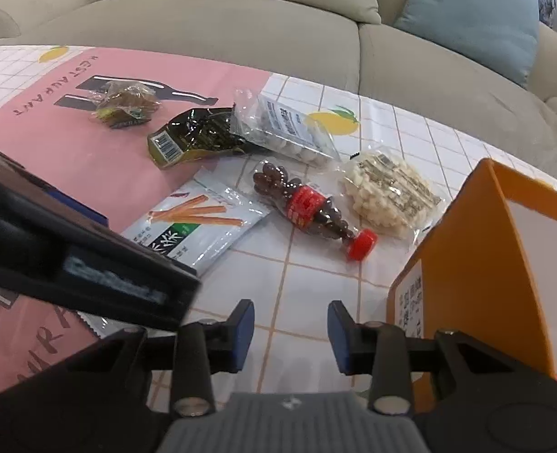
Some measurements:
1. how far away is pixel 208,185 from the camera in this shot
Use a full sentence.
From the lens, pixel 208,185 is about 24.3 cm away.
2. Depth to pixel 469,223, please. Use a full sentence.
Pixel 469,223 appears at a camera distance of 12.8 cm.
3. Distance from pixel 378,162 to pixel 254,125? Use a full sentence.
Pixel 378,162 lies at a distance from pixel 254,125 of about 10.7 cm.
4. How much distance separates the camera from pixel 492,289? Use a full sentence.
The z-distance from the camera to pixel 492,289 is 10.0 cm.
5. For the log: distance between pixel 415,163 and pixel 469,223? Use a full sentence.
The direct distance between pixel 415,163 and pixel 469,223 works out to 22.5 cm.
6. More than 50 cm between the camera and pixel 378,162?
no
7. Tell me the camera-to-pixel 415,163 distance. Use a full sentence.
The z-distance from the camera to pixel 415,163 is 33.4 cm.
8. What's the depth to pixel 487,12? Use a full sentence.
Seen from the camera, pixel 487,12 lies at a depth of 71.5 cm.
